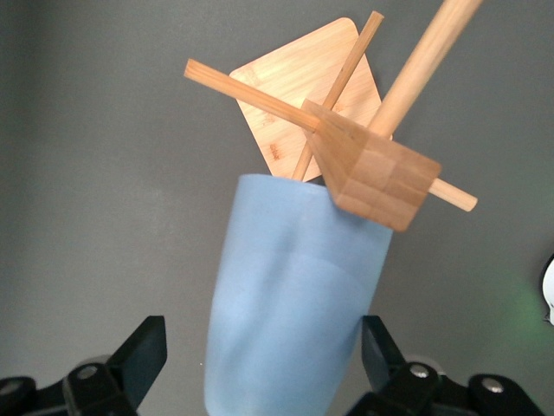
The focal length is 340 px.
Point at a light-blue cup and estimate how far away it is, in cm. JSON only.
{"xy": [303, 260], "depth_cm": 13.0}
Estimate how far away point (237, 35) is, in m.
0.394
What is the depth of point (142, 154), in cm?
44.5
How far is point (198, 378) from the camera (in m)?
0.578
